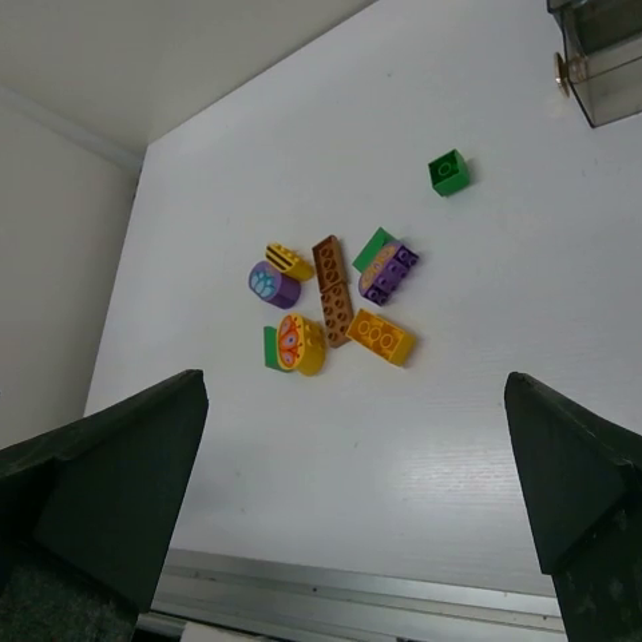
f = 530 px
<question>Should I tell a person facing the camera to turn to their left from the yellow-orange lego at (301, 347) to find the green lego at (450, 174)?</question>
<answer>yes</answer>
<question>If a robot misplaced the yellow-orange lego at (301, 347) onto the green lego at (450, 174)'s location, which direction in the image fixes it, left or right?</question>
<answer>left</answer>
